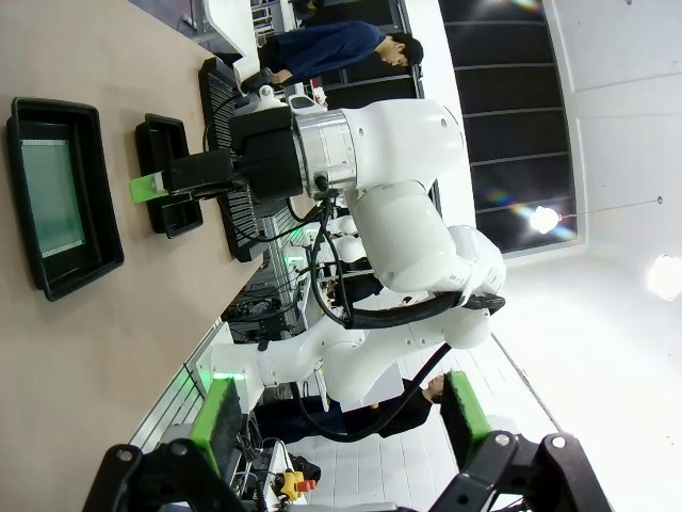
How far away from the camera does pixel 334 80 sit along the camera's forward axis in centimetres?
511.3

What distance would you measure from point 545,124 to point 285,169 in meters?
5.798

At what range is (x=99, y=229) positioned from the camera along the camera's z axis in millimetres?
382

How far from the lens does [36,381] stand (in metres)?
0.256

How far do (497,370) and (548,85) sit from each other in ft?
13.587

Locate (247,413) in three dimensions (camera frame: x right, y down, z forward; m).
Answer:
(-0.275, 0.445, 1.047)

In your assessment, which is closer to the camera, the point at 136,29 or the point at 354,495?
the point at 136,29

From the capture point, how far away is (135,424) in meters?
0.393

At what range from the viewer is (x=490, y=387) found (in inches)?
136.07

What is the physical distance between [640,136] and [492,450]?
16.500 ft

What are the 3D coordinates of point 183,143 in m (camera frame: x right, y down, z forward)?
(-0.274, -0.205, 0.610)

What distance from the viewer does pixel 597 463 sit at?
7.200 feet

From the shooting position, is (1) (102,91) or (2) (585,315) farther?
(2) (585,315)

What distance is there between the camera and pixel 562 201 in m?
5.168

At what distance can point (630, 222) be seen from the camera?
3937 mm

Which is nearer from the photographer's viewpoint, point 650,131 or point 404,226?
point 404,226

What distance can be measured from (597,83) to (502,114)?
1.501m
